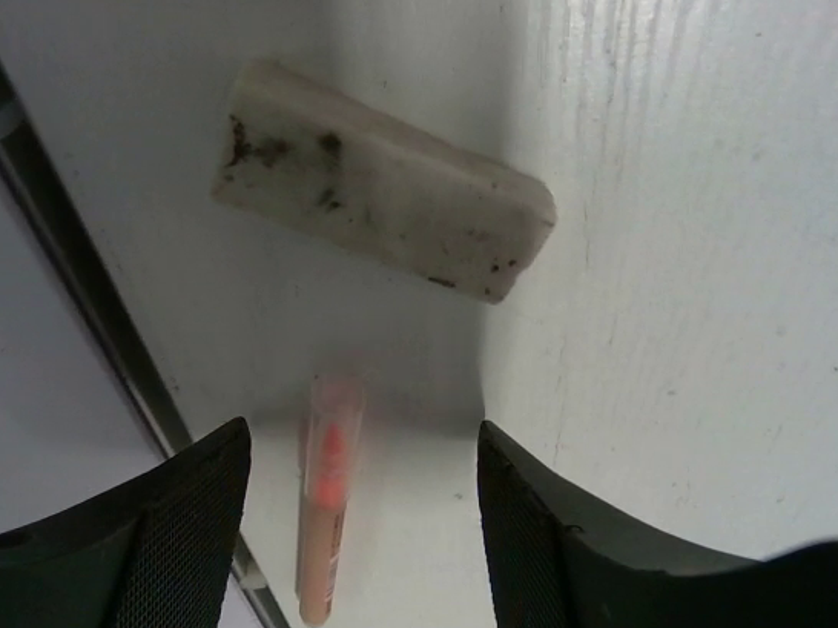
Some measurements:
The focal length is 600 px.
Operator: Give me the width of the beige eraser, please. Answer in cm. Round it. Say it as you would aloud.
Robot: Two centimetres.
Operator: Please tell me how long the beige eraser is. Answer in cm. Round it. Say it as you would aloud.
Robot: Five centimetres.
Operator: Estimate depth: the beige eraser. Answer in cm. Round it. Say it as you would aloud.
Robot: Nine centimetres.
